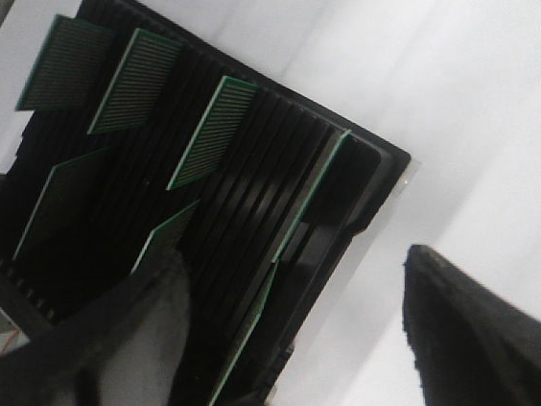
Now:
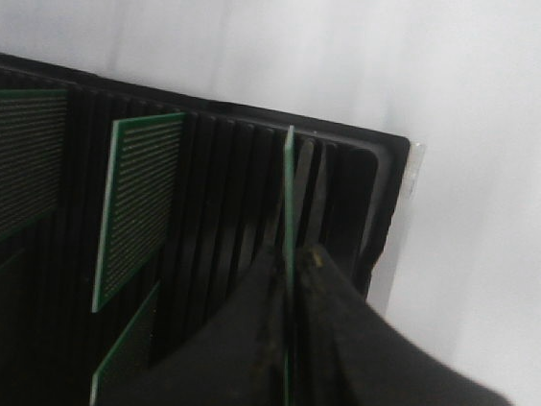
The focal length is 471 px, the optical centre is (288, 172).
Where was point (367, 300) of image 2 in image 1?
[342, 260]
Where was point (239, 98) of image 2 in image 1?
[299, 89]
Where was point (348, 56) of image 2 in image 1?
[388, 83]
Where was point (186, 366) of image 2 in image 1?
on the gripper
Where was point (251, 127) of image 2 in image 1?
[302, 110]
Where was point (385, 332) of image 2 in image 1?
on the gripper
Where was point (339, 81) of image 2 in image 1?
[375, 99]
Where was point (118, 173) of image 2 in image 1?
[209, 107]
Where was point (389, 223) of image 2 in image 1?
[377, 210]
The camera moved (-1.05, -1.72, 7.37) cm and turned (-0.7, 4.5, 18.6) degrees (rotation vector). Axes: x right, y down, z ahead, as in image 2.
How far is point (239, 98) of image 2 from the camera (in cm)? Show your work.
In image 1: (299, 89)
Lens distortion: small
Corrected for the turn = (299, 89) rotated by (0.7, -4.5, -18.6) degrees = (234, 90)
Shift in y = 90 - 98 = -8 px, too small to triangulate
Depth by eye ≈ 24.4 cm
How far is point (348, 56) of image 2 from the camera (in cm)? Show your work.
In image 1: (388, 83)
Lens distortion: small
Corrected for the turn = (388, 83) rotated by (0.7, -4.5, -18.6) degrees = (317, 57)
Shift in x = 317 - 348 = -31 px
Pixels from centre = 317 - 288 = 29 px
Depth = (focal length · move right - pixels from centre · move ahead) / shift = (471 · (-1.05) - 29 · 7.37) / (-31) = (-494.55 - 213.73) / (-31) = -708.28 / (-31) = 22.8 cm
